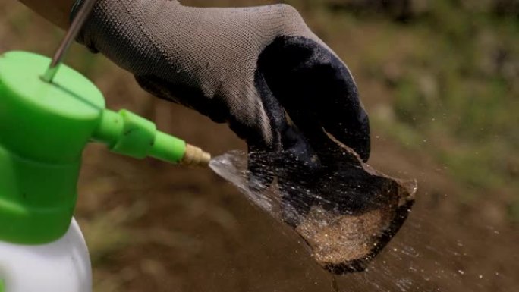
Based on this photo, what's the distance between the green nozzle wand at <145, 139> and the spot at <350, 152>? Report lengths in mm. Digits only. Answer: 209
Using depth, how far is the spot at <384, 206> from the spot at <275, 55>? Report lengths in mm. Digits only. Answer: 145
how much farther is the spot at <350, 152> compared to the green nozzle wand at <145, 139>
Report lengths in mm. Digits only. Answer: 156
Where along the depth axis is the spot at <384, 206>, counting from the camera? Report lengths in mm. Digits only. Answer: 750
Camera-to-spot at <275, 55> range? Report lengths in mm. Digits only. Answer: 782
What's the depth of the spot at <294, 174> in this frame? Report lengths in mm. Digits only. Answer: 780
